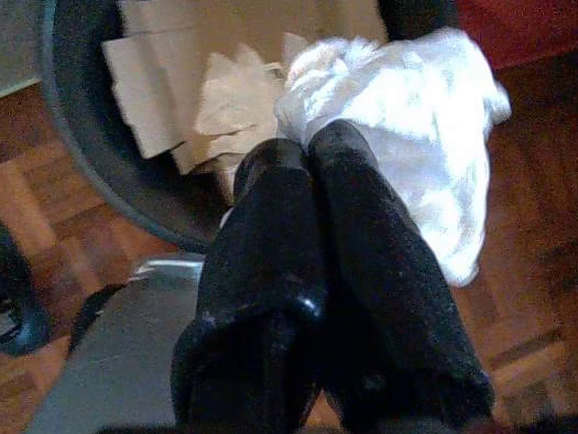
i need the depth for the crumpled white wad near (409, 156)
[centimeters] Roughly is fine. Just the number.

11

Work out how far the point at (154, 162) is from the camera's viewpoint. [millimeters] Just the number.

387

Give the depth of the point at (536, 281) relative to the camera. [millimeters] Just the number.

651

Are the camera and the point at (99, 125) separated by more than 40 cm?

no

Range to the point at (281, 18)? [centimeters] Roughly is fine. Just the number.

40

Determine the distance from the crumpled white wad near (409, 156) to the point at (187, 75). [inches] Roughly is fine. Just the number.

14

